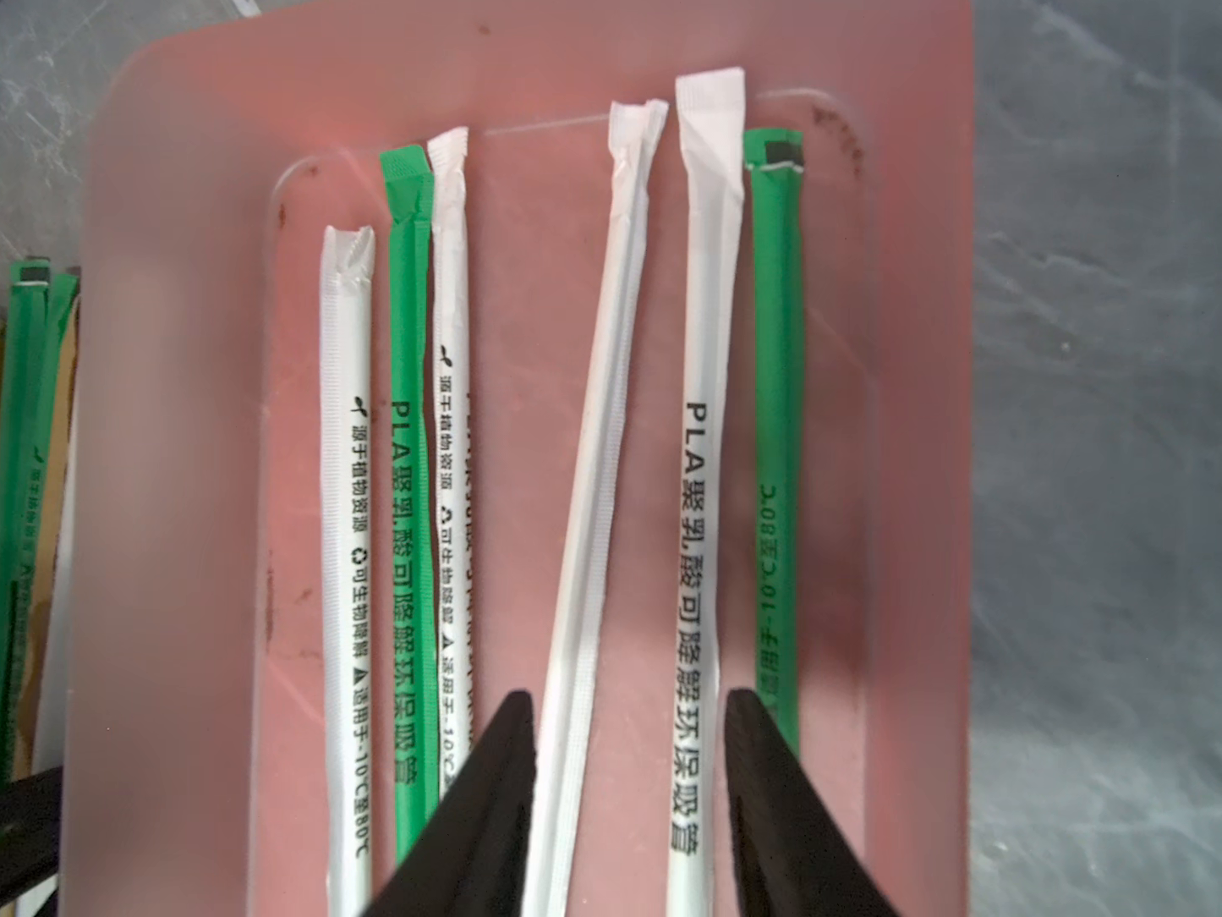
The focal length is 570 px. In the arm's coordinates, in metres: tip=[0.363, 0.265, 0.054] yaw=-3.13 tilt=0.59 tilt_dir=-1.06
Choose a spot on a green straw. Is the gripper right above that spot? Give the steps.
Green straw: at (407, 171)
Going straight down, the gripper lands at: (677, 655)
Offset right in the picture ≈ -0.074 m
Offset up in the picture ≈ 0.110 m
Picture right, in the arm's axes = (cos(yaw), sin(yaw)) = (cos(-3.13), sin(-3.13)) = (-1.000, -0.012)
Picture up, in the arm's axes = (-sin(yaw), cos(yaw)) = (0.012, -1.000)
Move = offset right × picture right + offset up × picture up = -0.074 × (-1.000, -0.012) + 0.110 × (0.012, -1.000) = (0.075, -0.109) m
Goal = tip + move = (0.363, 0.265) + (0.075, -0.109) = (0.438, 0.156) m
Length of the move = √(0.075² + (-0.109)²) = 0.132 m
Lined up (within 0.02 m)? 0.132 ≥ 0.02, so no
